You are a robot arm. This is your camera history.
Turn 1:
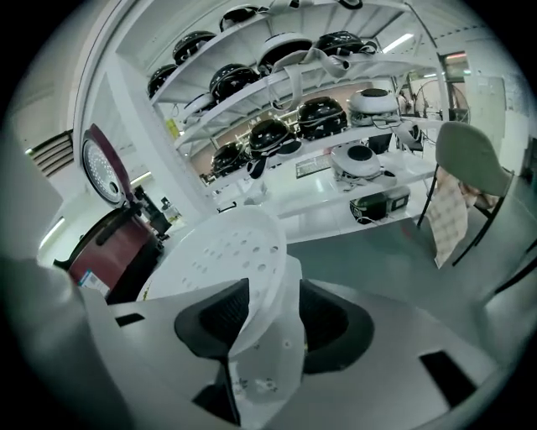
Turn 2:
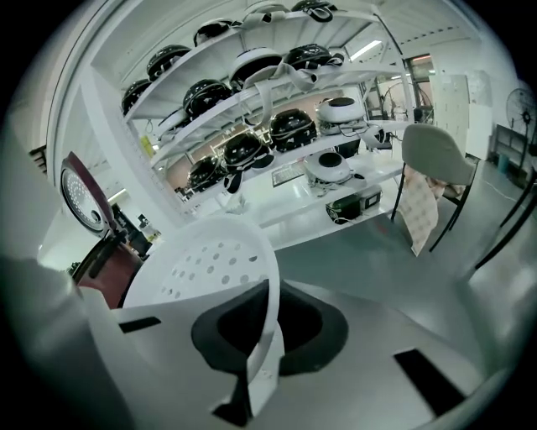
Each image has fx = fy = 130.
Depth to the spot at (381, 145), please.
57.3 cm
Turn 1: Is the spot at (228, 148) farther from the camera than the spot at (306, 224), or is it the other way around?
the spot at (306, 224)
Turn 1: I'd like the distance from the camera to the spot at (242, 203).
140.4 cm
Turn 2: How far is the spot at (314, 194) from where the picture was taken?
99.9 cm
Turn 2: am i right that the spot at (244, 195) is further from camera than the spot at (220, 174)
yes
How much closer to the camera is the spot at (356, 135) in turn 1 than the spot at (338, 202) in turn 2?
59.0 cm
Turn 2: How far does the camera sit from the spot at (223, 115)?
71.9 cm
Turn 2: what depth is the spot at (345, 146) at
132.4 cm
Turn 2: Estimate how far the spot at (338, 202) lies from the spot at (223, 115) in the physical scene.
124.0 cm
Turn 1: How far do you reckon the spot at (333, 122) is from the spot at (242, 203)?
113.8 cm
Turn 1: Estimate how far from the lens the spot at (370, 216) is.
102.4 cm
